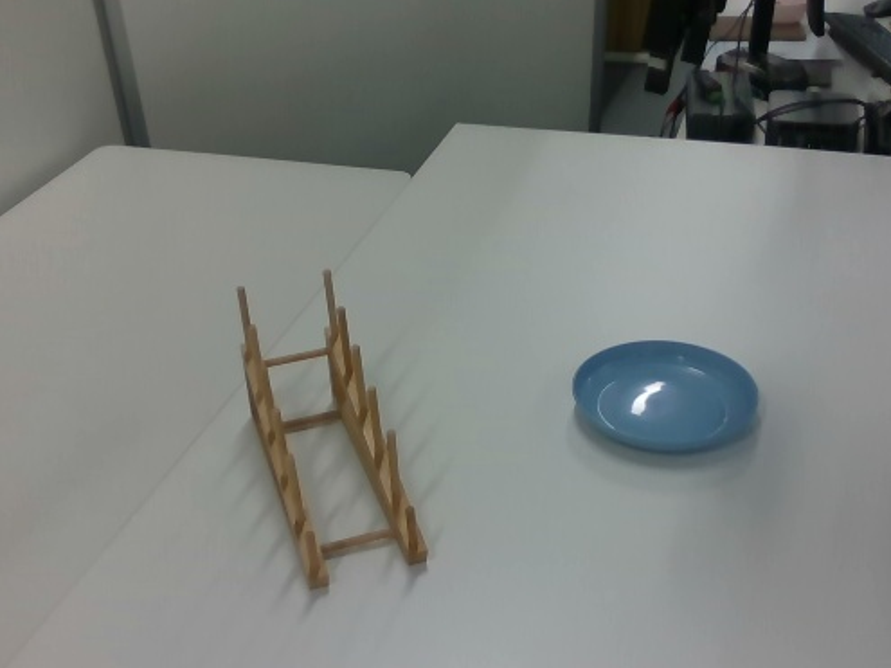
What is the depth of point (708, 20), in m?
1.071
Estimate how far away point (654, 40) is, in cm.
101.6
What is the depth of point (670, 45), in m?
0.995
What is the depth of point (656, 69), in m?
1.025
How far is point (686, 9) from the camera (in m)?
1.005
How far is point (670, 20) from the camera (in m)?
0.979
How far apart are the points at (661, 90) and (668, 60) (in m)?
0.029
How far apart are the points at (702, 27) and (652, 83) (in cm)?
10.2
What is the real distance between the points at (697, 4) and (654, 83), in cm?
7.7
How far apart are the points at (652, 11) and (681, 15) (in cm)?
4.5
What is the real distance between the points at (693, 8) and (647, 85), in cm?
7.8
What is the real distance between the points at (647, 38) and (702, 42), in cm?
12.3
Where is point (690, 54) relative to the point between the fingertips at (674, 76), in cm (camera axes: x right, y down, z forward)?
2.2, -2.9, 2.4
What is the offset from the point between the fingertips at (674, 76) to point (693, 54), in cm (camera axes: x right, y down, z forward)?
2.6, -2.9, 2.2
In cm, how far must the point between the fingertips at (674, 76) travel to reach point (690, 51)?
4.5
